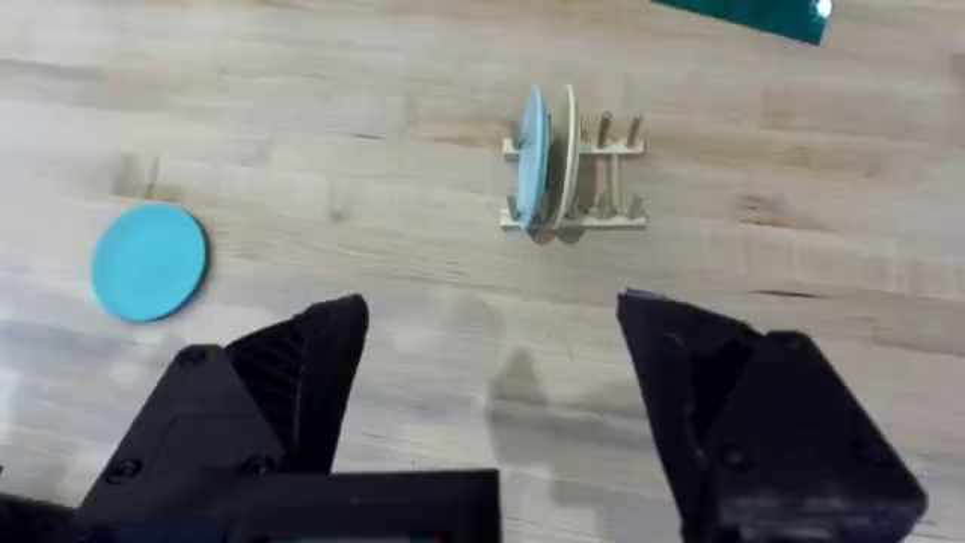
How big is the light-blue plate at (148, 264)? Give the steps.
Physical span ≈ 11.5 cm
Opposite edges: (149, 204), (149, 320)
Span in the image = 320 - 204 = 116 px
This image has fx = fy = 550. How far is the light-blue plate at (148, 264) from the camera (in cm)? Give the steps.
Distance = focal length * physical span / span in the image = 550 * 11.5 / 116 = 54.5 cm
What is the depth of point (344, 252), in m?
0.52
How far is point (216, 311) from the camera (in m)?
0.52
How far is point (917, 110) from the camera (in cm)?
48.6
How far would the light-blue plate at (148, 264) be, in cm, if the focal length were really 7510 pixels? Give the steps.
Distance = focal length * physical span / span in the image = 7510 * 11.5 / 116 = 744.5 cm
